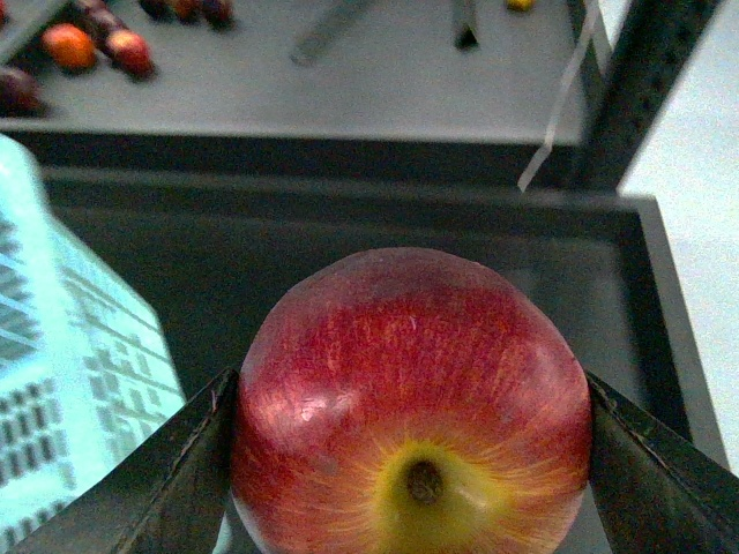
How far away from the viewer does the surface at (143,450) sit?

7.1 cm

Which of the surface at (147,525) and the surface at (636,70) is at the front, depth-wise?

The surface at (147,525)

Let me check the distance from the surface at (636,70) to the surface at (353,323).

52.9 cm

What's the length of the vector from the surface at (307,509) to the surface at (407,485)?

1.7 cm

